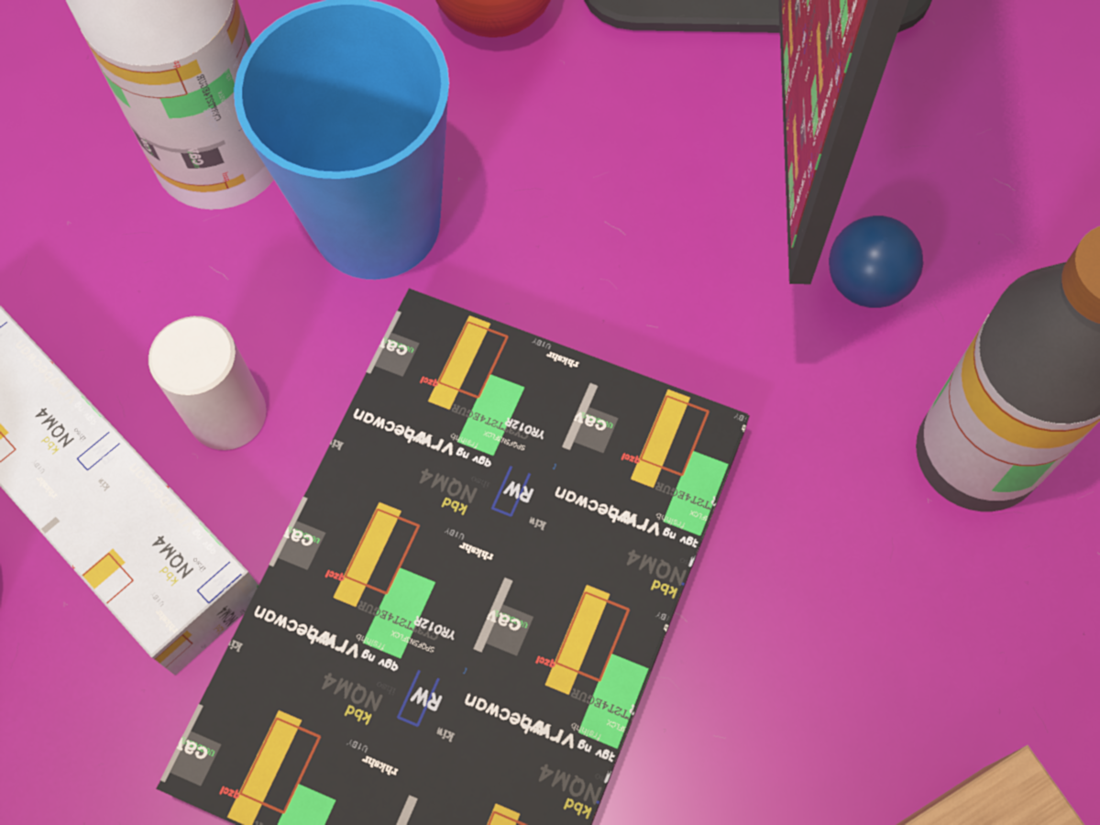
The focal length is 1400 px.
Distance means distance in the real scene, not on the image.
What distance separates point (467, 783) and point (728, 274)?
0.822 ft

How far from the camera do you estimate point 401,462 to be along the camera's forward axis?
569 mm

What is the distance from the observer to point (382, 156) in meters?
0.635

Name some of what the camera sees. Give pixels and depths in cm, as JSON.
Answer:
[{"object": "ball", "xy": [875, 261], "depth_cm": 58.5}]

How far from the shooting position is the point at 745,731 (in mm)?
550

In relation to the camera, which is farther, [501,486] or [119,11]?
[501,486]

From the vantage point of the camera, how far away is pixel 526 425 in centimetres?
57.4

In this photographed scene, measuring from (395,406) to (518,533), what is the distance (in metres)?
0.075

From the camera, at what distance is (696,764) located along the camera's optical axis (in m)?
0.545

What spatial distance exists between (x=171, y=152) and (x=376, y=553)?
196mm

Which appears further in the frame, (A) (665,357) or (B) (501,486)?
(A) (665,357)

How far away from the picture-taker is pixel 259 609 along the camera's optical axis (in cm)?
54.7

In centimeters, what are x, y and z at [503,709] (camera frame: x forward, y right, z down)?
(53.1, -1.8, 11.2)

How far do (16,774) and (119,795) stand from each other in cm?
4.2

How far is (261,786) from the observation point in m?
0.522

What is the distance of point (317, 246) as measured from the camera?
0.615 metres

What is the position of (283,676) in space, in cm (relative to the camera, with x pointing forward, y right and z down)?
(53.7, -10.2, 10.1)

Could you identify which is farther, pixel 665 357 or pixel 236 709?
pixel 665 357
